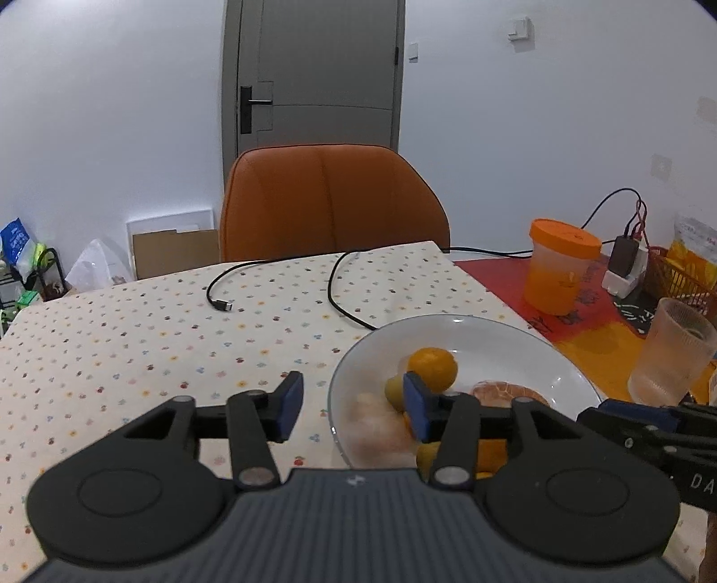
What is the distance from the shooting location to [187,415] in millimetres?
83

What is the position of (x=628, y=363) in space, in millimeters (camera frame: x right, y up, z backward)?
(332, -77, -299)

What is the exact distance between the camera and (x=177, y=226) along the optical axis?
142.9 cm

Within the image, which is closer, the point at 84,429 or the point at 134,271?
the point at 84,429

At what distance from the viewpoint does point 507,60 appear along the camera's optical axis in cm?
80.5

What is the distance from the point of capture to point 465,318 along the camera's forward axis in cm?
29.5

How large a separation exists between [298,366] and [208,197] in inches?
57.05

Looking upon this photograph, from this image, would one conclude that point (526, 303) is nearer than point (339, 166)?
Yes

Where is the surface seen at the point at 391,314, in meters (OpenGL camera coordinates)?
(0.039, -0.016, -0.363)

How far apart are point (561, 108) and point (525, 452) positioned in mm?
1003

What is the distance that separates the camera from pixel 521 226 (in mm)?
967

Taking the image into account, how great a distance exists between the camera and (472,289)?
1.397 feet

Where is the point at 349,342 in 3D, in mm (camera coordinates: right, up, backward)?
(-6, -41, -318)

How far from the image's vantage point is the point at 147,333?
30.9 cm

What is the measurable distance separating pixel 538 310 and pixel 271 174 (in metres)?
0.478

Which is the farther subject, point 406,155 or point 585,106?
point 406,155

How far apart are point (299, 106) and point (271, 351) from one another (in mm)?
1453

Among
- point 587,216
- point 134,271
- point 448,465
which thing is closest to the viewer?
point 448,465

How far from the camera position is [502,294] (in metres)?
0.433

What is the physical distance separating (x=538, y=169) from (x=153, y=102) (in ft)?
5.221

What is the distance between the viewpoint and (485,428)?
0.310 ft

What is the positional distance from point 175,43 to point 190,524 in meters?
1.743

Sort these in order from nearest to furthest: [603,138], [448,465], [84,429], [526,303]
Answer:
[448,465]
[84,429]
[526,303]
[603,138]
